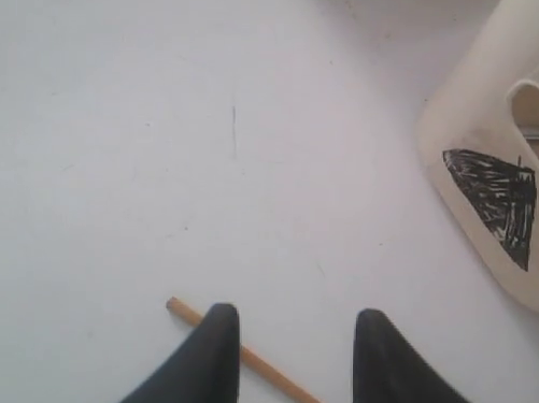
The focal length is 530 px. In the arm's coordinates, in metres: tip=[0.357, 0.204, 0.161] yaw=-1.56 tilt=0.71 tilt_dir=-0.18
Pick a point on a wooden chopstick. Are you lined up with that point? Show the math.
Wooden chopstick: at (176, 306)
Spot straight below the gripper: (247, 383)
Error right in the picture ≈ -0.039 m
Error up in the picture ≈ 0.036 m
Picture right, in the arm's axes = (cos(yaw), sin(yaw)) = (cos(-1.56), sin(-1.56)) = (0.011, -1.000)
Picture up, in the arm's axes = (-sin(yaw), cos(yaw)) = (1.000, 0.011)
Move = error right × picture right + error up × picture up = -0.039 × (0.011, -1.000) + 0.036 × (1.000, 0.011) = (0.036, 0.039) m
Goal = tip + move = (0.357, 0.204) + (0.036, 0.039) = (0.393, 0.243) m
Length of the move = √(0.036² + 0.039²) = 0.053 m
Lined up (within 0.02 m)? 0.053 ≥ 0.02, so no
